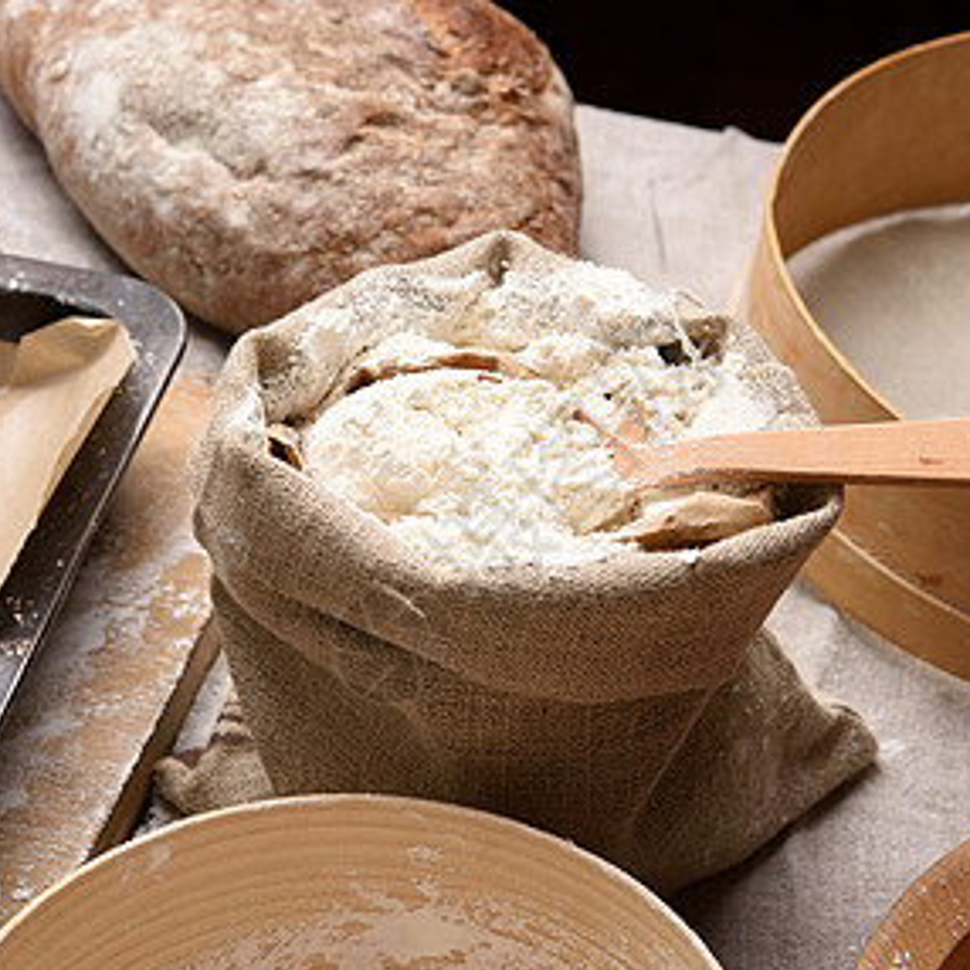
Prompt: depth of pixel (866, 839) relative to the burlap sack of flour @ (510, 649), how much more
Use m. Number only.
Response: 0.159

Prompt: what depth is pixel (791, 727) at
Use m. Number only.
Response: 0.835

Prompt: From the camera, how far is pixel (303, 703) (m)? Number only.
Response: 0.755

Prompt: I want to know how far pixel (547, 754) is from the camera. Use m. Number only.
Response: 0.735

